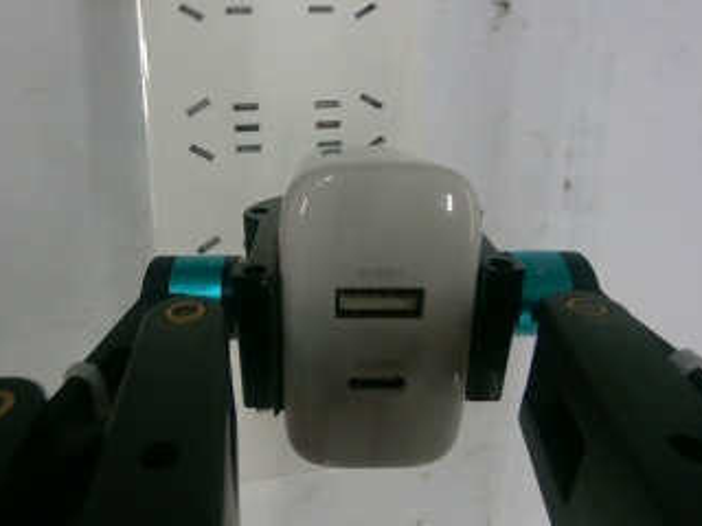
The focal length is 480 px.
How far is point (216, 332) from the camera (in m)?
0.068
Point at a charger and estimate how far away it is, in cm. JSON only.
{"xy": [380, 318], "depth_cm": 7.7}
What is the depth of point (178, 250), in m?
0.146
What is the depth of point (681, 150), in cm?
19.9
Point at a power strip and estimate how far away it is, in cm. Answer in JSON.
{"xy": [284, 66], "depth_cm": 14.7}
